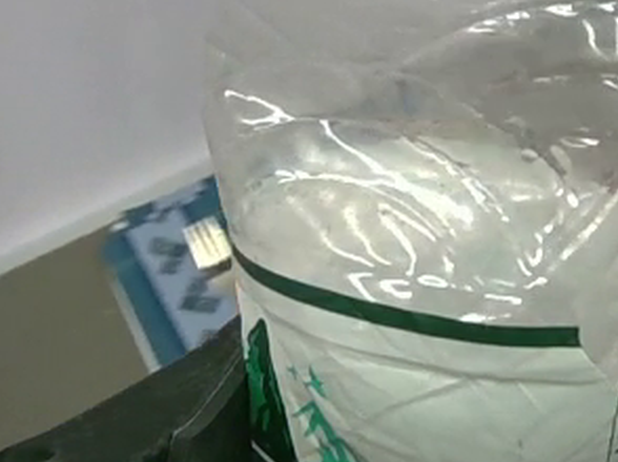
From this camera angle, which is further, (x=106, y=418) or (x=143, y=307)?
(x=143, y=307)

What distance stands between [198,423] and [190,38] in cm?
63.3

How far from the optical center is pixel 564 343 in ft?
0.253

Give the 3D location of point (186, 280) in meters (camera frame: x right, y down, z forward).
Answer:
(-0.093, 0.038, 0.661)

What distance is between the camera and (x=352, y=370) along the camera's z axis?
83 mm

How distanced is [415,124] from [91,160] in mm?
670

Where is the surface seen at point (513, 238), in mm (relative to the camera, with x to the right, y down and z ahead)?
(19, 1, 76)

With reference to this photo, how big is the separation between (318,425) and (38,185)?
2.206 ft

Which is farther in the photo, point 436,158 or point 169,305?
point 169,305

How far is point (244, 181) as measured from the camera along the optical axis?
9.1 cm

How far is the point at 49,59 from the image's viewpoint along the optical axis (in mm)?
654

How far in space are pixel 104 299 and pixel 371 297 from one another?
615 millimetres

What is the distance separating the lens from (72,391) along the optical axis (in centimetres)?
62.1

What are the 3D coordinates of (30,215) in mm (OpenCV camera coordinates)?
(-232, -14, 733)

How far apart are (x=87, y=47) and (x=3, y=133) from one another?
0.313 feet

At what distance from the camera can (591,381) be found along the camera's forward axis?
80mm

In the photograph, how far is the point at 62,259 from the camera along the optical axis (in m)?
0.711

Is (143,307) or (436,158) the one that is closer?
(436,158)

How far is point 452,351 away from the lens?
7.8 cm

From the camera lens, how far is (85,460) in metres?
0.078

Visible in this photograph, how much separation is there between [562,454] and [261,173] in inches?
1.69
